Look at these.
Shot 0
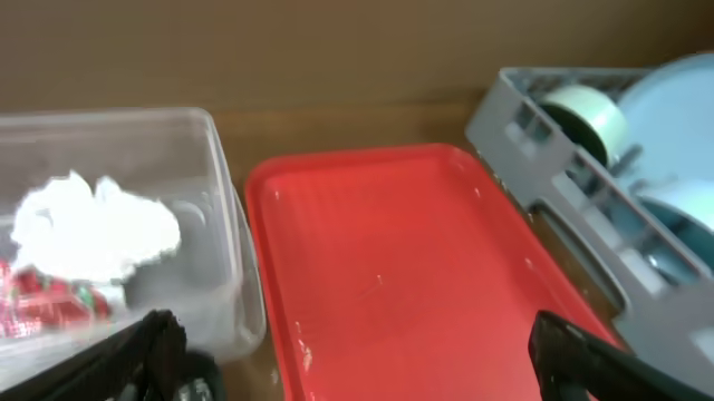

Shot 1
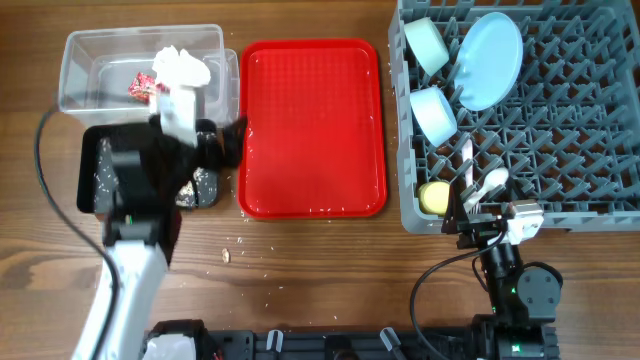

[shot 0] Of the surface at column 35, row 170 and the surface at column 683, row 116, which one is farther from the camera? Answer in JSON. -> {"estimate": "surface at column 683, row 116"}
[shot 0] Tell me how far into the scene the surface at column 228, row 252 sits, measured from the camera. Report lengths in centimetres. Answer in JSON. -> {"estimate_cm": 22.3}
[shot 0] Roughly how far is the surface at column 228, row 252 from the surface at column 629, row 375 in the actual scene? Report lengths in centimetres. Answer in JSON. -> {"estimate_cm": 20.5}
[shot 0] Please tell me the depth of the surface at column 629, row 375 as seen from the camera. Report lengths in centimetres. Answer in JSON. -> {"estimate_cm": 6.2}
